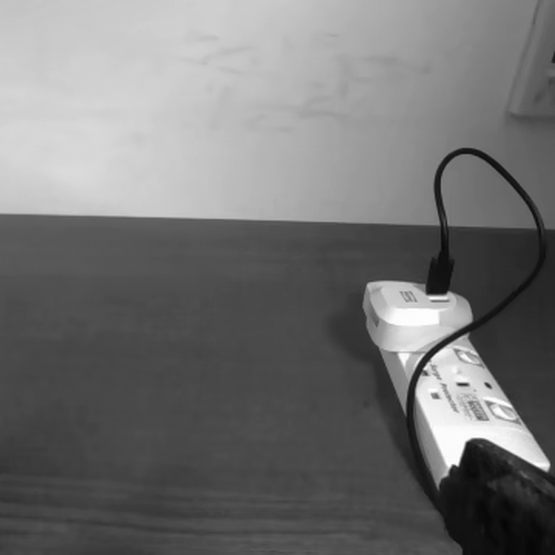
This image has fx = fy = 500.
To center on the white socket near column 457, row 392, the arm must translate right.
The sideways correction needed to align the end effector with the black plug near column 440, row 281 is 15.7 cm right.
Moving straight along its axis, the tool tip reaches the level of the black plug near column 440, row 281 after 25.6 cm.
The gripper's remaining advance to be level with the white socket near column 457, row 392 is 19.2 cm.
